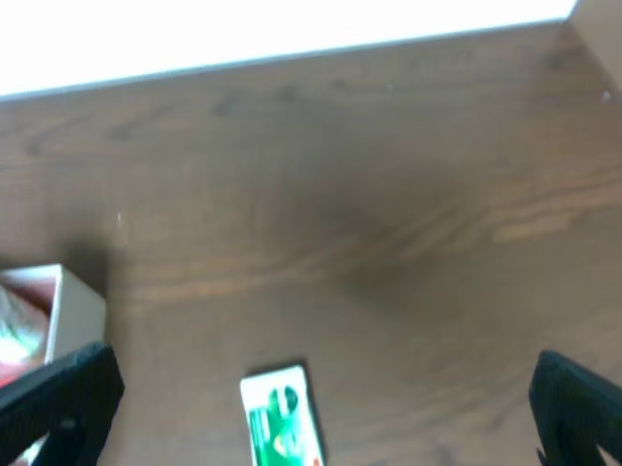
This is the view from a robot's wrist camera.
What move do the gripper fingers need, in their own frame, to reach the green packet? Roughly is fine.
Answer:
2 inches to the left, then 8 inches down, then 8 inches forward
